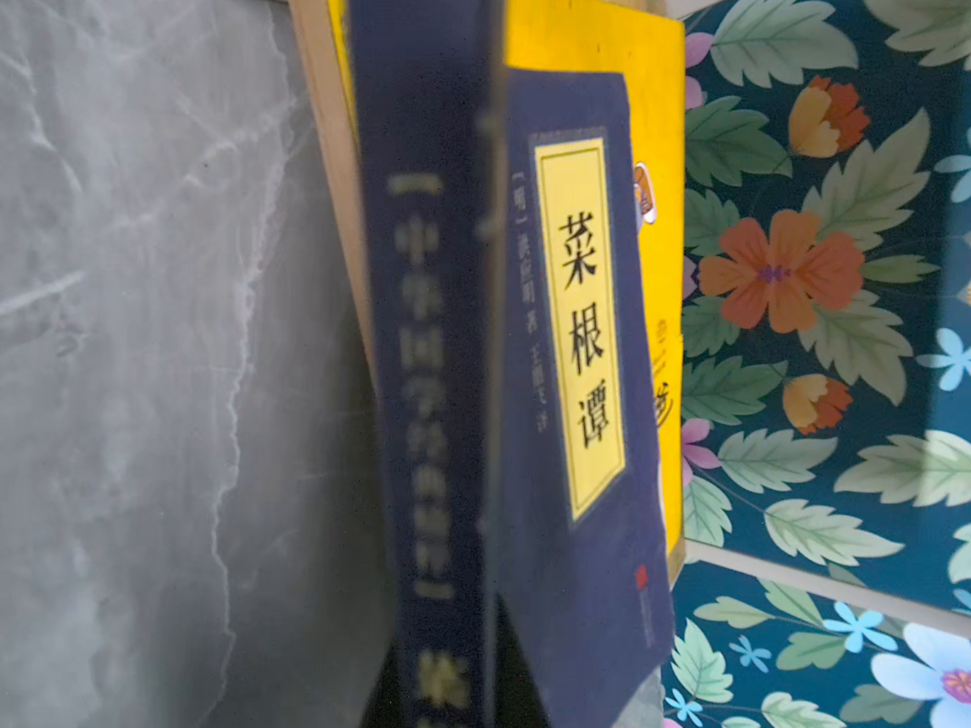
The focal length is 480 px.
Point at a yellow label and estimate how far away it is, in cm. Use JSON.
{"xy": [571, 166], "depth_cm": 12.0}
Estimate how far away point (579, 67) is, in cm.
13.4
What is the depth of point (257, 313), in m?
0.124
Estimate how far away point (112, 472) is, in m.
0.102
